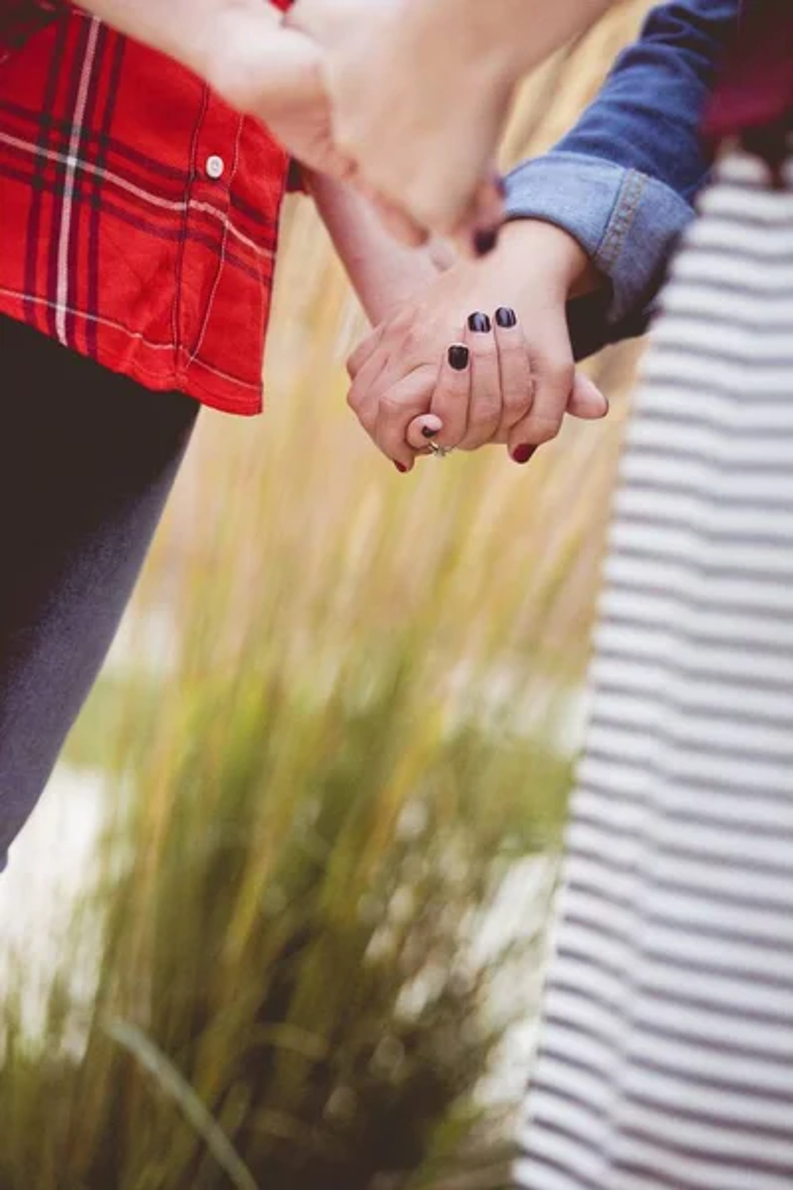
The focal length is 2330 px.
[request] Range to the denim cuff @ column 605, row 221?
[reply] 140 cm
